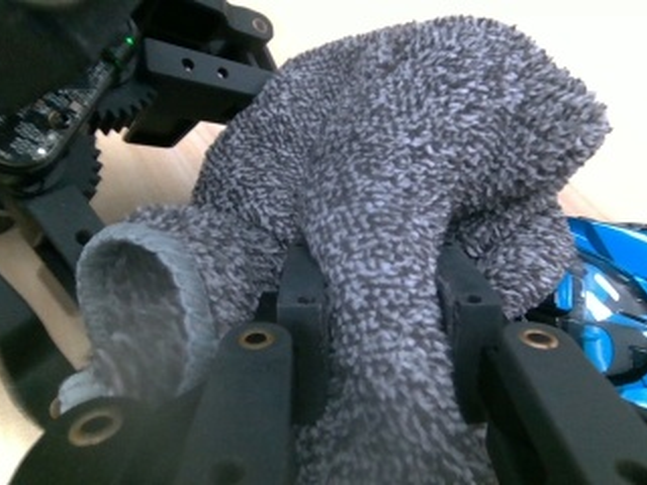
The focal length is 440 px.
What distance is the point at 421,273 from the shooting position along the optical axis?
77 mm

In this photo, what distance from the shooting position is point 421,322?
7.3cm

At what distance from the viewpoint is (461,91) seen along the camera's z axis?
8.7cm

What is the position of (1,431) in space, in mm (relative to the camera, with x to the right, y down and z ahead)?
(-98, 58, 134)

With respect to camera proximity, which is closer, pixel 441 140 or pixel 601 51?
pixel 441 140

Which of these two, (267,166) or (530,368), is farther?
(267,166)

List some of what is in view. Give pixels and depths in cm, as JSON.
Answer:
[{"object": "shiny blue toy car", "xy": [645, 312], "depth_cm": 11.6}, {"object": "fuzzy grey cloth", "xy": [389, 160], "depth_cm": 8.3}]

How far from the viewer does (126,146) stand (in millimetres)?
188

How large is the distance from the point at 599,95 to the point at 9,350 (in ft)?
0.74

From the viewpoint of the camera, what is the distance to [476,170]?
8.7 cm

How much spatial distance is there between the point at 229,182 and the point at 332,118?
0.03 m

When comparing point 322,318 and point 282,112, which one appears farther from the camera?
point 282,112

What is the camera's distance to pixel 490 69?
0.291 ft

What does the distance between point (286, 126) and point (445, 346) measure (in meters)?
0.06

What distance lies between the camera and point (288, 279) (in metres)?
0.08

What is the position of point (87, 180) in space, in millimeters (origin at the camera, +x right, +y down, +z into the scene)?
(-53, -14, 99)

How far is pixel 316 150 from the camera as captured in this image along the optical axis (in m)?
0.10

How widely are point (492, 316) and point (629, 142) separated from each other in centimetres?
15.3
